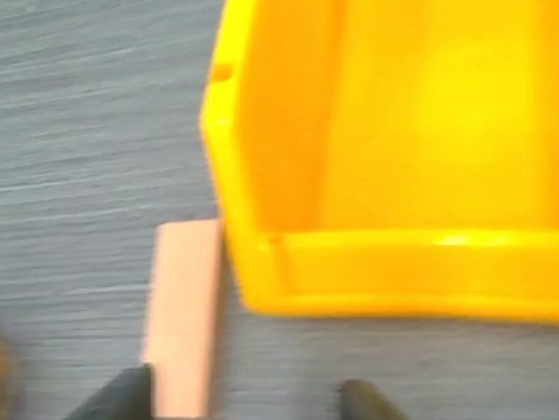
In a list sorted by decreasing x-coordinate, would an object exactly at the image centre come before or after the orange bin at 458,69?
Answer:
After.
Would the orange bin at 458,69 mostly fit inside a crop of the image's right half?
Answer:
Yes.
Is the small wooden block at 184,279 closer to the image's left edge than to its right edge?
Answer:
Yes.
